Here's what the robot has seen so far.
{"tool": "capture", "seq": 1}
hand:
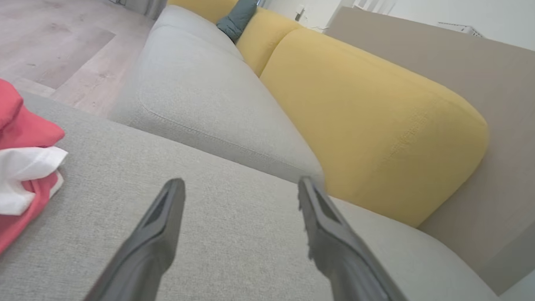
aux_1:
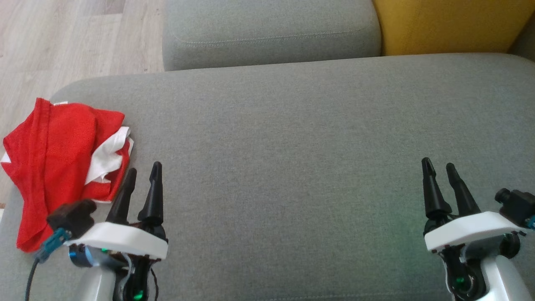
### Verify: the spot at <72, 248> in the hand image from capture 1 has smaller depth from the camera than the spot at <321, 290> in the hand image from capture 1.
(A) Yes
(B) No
(A)

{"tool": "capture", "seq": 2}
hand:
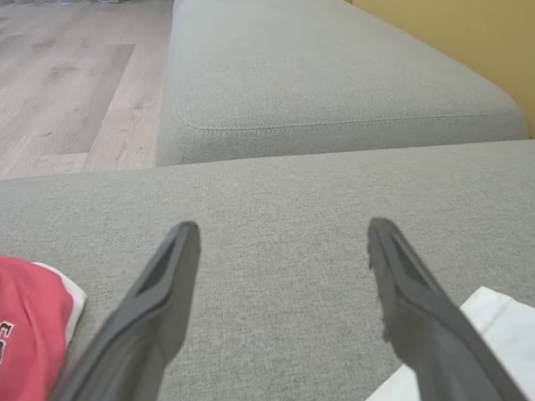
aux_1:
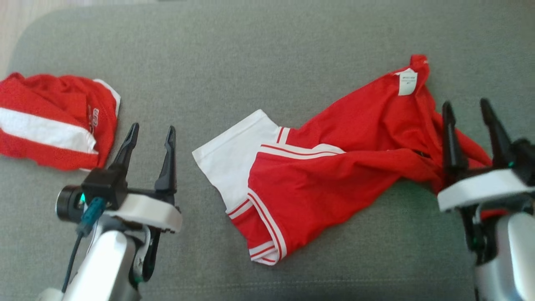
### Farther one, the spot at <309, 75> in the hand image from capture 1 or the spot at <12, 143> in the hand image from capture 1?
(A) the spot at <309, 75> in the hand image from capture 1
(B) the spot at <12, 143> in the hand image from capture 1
(A)

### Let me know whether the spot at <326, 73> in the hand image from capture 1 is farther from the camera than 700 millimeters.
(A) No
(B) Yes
(B)

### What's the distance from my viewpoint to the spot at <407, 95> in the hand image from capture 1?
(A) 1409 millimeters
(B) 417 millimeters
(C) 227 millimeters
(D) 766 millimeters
(D)

